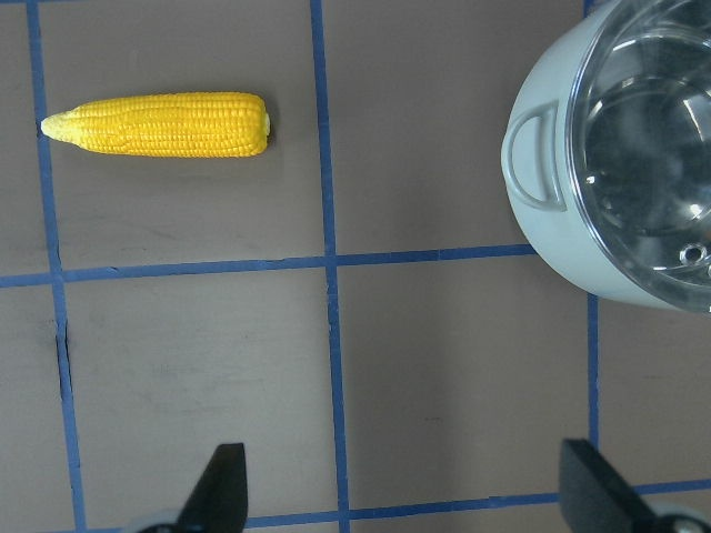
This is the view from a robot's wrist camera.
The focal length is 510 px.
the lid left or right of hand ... Right.
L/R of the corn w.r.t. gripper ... Left.
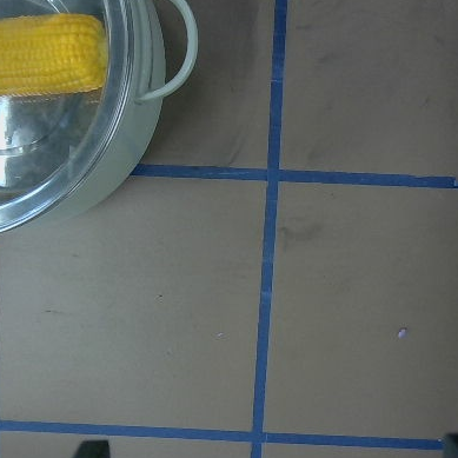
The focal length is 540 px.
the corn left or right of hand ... Left.
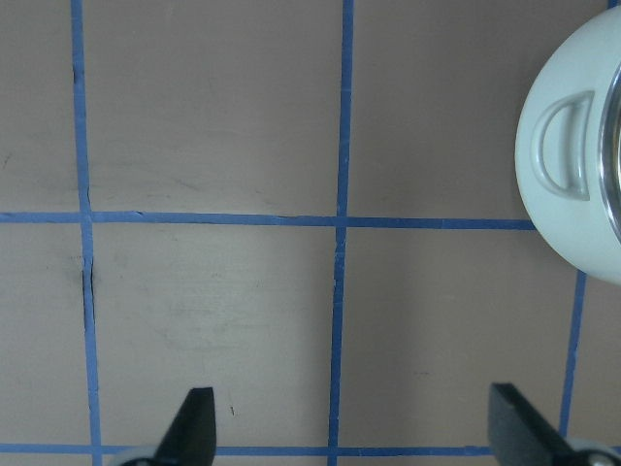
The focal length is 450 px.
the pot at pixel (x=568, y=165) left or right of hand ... Right.
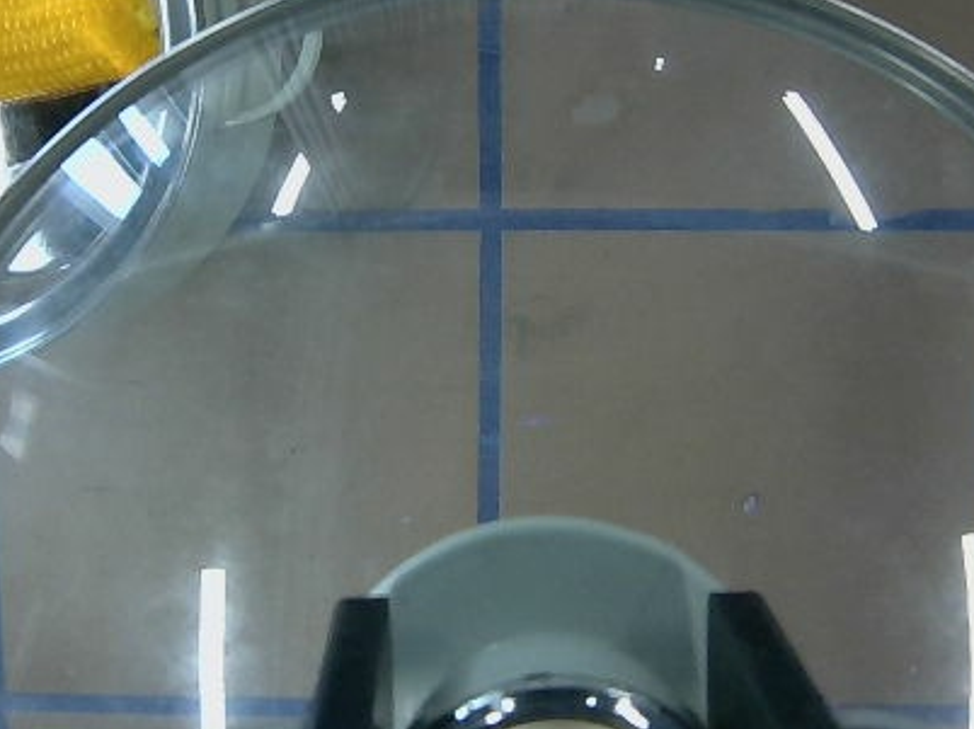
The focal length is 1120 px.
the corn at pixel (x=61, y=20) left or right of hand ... Left.
